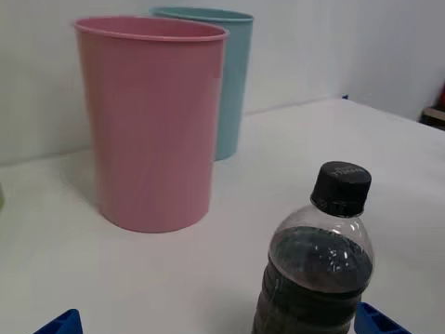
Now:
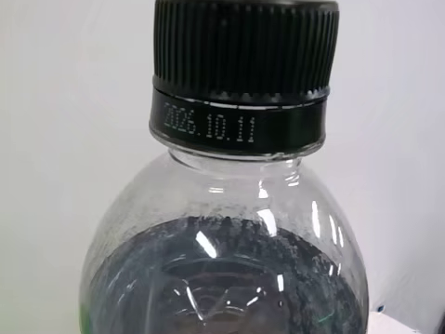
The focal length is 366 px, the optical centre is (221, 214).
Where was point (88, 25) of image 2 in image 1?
out of view
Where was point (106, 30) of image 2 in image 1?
out of view
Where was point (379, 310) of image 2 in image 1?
[344, 97]
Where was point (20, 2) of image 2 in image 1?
out of view
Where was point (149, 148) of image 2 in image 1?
out of view
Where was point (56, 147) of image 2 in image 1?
out of view
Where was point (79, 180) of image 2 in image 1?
out of view
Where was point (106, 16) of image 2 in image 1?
out of view
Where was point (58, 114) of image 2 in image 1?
out of view
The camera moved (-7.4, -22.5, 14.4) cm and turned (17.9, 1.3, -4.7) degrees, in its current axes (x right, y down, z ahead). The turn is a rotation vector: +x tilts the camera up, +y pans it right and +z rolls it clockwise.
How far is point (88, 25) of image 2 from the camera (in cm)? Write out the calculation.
Match in image 1: out of view, so can't triangulate
Estimated depth ~ 33.6 cm
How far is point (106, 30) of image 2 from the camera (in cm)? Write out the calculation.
Match in image 1: out of view, so can't triangulate
Estimated depth ~ 34.7 cm
